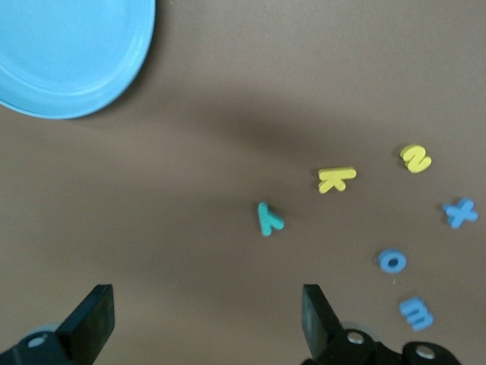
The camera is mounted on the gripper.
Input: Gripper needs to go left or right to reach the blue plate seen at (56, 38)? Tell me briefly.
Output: Left, I think.
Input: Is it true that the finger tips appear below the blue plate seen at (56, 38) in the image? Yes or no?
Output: Yes.
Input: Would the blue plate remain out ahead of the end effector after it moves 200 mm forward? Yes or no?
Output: no
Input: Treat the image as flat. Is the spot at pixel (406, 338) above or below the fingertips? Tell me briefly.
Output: In the image, the spot at pixel (406, 338) is below the fingertips.
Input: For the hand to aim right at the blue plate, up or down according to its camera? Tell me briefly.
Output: Should be up.
